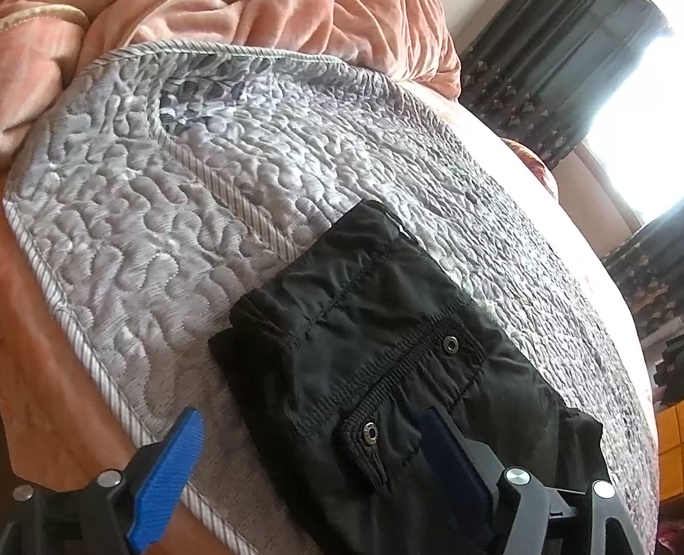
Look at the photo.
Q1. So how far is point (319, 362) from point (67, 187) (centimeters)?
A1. 22.2

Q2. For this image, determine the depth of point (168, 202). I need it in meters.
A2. 0.215

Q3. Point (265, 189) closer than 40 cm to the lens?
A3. yep

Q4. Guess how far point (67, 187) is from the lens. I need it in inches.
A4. 7.1

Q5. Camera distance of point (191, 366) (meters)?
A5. 0.162

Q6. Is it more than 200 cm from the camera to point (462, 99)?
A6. yep

